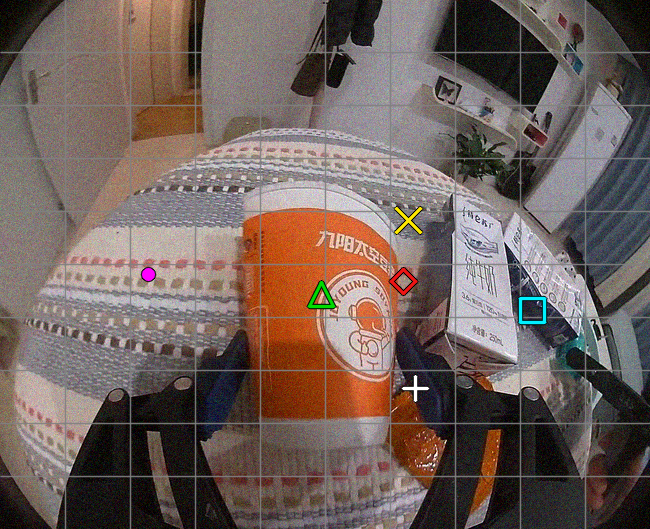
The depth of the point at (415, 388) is 0.087 meters.
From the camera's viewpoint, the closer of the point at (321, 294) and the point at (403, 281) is the point at (321, 294).
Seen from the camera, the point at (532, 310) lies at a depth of 0.169 meters.
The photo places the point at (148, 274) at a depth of 0.141 meters.
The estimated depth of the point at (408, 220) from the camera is 0.219 meters.
